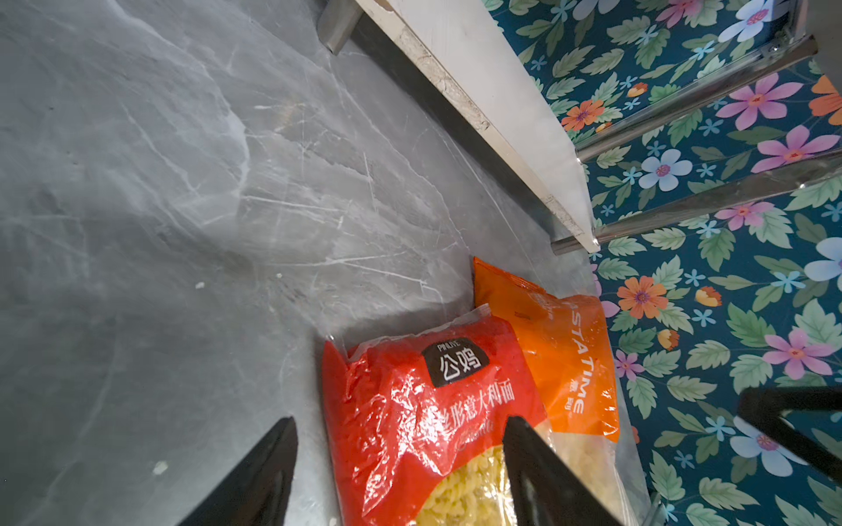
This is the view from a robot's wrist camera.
which way do i move the gripper sideways to line up with the orange bag at x=559, y=327?
Right.
Quick one: is the red pasta bag at x=422, y=397 farther from the lens than the orange bag at x=559, y=327, or closer?
Closer.
To end up at the red pasta bag at x=422, y=397, should the orange bag at x=559, y=327 be nudged left or right?
Left.
